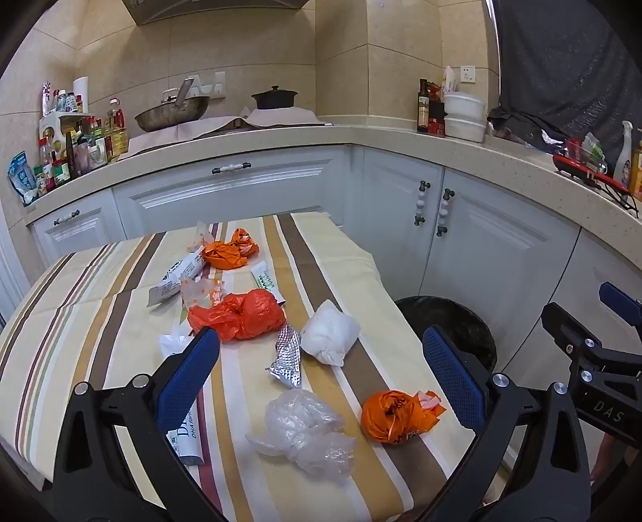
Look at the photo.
Which one is more in the foreground, the spot at (307, 270) or the spot at (359, 458)? Use a full sentence. Of the spot at (307, 270) and the spot at (359, 458), nearest the camera position is the spot at (359, 458).
Between the spot at (210, 217) and the spot at (340, 375), how far is it? Give it in mm. Reply in plain English. Straight-line distance, the spot at (340, 375) to the spot at (210, 217): 664 millimeters.
What's the camera's distance to the spot at (367, 450)? Give it in mm. Use a full sentence. The spot at (367, 450) sits 142 millimeters from the camera.
Q: distance between the spot at (243, 443) and the spot at (307, 270)? Give it in mm. Use a full sentence. The estimated distance from the spot at (307, 270) to the spot at (243, 443) is 237 millimeters.
Order the spot at (340, 375) and the spot at (210, 217) by distance to the camera: which is closest? Use a full sentence. Of the spot at (340, 375) and the spot at (210, 217), the shallower in depth is the spot at (340, 375).
